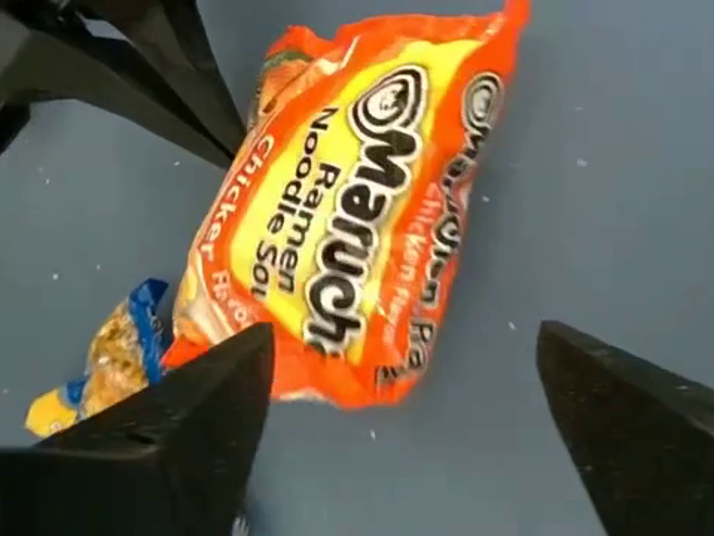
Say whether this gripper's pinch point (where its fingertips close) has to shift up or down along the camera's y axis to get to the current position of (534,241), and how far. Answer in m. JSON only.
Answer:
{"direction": "up", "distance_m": 0.025}

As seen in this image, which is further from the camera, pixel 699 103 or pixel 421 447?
pixel 421 447

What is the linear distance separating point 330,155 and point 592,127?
7.4cm

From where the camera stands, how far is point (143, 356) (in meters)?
0.196

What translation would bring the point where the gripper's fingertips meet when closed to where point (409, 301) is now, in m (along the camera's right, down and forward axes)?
(-0.001, -0.009, 0.013)

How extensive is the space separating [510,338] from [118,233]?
8.26 inches

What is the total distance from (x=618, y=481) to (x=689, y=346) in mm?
59

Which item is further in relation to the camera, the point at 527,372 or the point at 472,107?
the point at 527,372

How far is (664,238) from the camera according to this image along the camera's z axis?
122 mm

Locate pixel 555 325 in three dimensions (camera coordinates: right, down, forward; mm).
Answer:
(42, 12, 101)

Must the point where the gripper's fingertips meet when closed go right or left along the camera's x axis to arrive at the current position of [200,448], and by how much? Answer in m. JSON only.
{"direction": "left", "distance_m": 0.036}

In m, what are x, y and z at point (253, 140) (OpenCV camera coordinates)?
(-0.032, -0.039, 0.149)

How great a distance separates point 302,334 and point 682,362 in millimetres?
97

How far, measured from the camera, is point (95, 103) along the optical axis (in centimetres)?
17.0

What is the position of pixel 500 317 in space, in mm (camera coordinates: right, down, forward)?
(43, 15, 145)

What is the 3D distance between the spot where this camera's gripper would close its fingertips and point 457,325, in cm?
4.7

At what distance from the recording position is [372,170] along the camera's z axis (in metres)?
0.119

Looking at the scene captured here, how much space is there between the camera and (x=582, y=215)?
133mm

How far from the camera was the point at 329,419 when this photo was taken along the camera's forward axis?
17.7 cm

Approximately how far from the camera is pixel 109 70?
163 mm

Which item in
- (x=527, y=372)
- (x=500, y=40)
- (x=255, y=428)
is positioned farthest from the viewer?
(x=527, y=372)

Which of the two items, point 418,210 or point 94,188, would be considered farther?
point 94,188

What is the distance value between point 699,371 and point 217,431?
11.4 cm

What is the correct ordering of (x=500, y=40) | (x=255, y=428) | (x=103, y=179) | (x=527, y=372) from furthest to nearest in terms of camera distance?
(x=103, y=179) → (x=527, y=372) → (x=500, y=40) → (x=255, y=428)

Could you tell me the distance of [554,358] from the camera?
98 mm

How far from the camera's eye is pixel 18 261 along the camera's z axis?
31.8 cm
